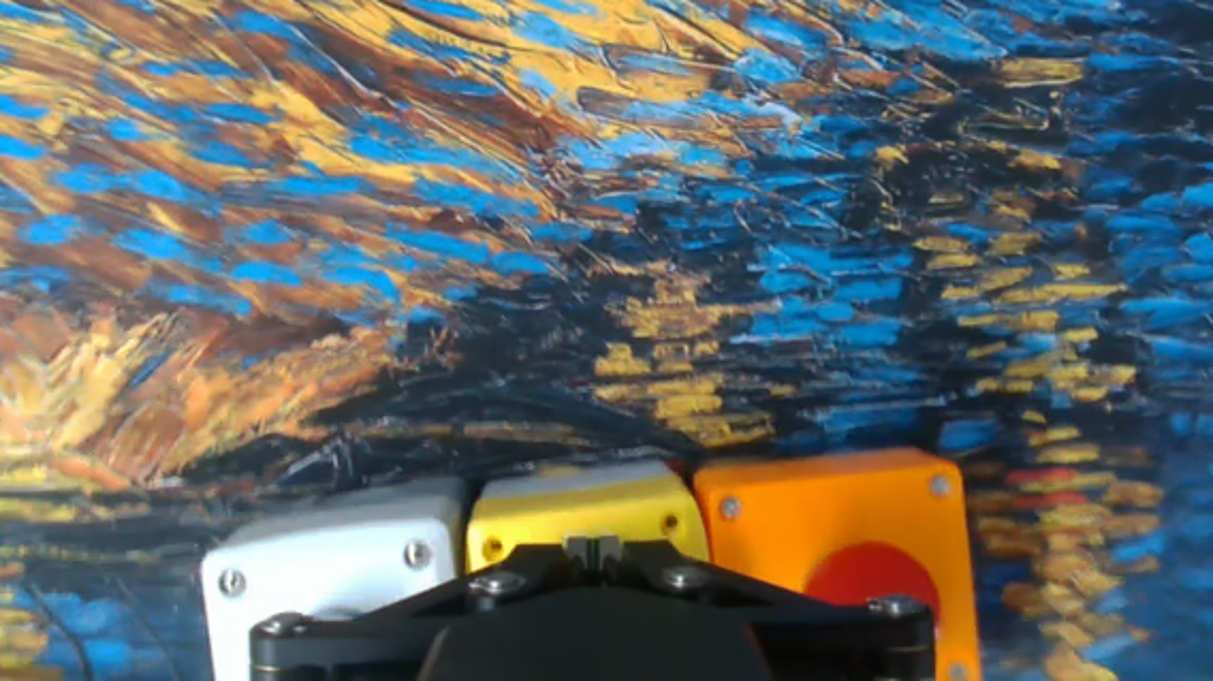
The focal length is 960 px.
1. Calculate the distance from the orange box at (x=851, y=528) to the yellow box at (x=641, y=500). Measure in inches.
2.5
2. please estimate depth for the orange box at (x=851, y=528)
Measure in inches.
11.4
